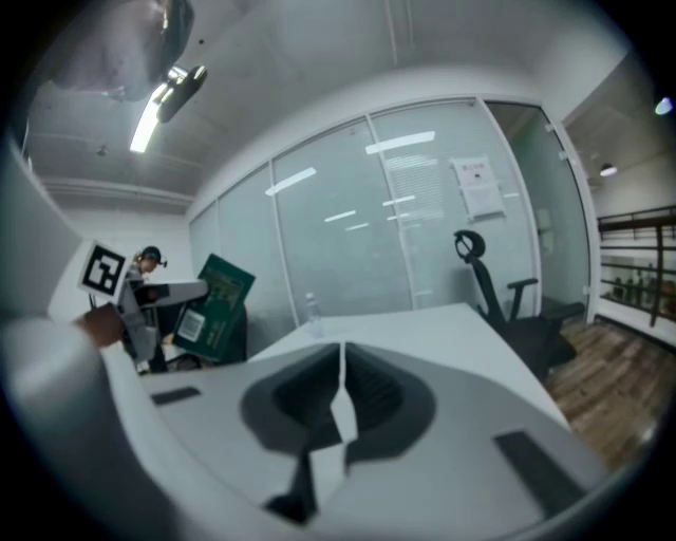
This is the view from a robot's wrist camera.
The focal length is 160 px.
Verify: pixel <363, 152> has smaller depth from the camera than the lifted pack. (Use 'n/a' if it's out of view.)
no
